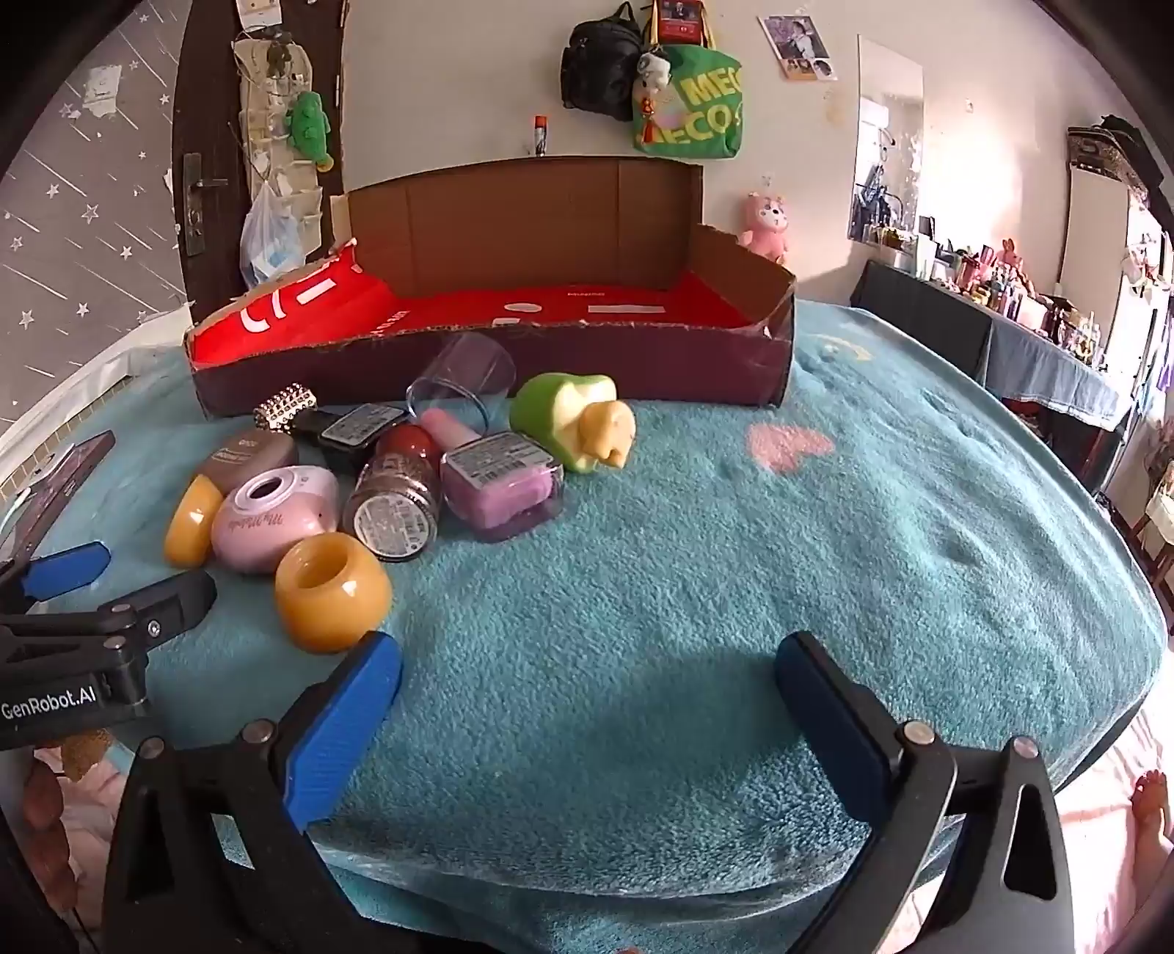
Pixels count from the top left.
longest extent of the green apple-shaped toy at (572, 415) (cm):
4.8
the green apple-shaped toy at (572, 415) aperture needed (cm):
3.4
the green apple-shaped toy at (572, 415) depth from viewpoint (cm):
15.4
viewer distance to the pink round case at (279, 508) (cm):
12.2
